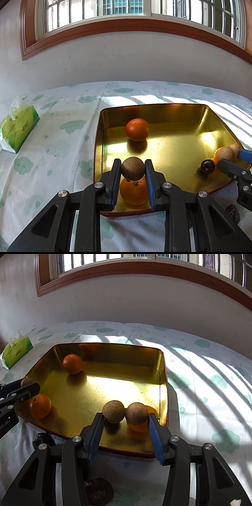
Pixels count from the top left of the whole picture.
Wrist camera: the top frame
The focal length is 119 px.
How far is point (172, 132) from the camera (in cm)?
23.6
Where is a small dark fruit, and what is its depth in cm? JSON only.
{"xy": [206, 166], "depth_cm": 15.5}
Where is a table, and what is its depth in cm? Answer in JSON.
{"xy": [54, 154], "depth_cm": 19.2}
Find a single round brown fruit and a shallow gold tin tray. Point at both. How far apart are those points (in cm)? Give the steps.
Single round brown fruit: pixel (133, 168), depth ~ 10.6 cm
Shallow gold tin tray: pixel (170, 147), depth ~ 20.8 cm
Gap across the image ~ 6.9 cm
Depth gap = 20.8 - 10.6 = 10.2 cm
Total distance = sqrt(gap across the image**2 + depth gap**2) = sqrt(6.9**2 + 10.2**2) = 12.3 cm
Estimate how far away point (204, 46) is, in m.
0.406
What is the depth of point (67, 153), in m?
0.196
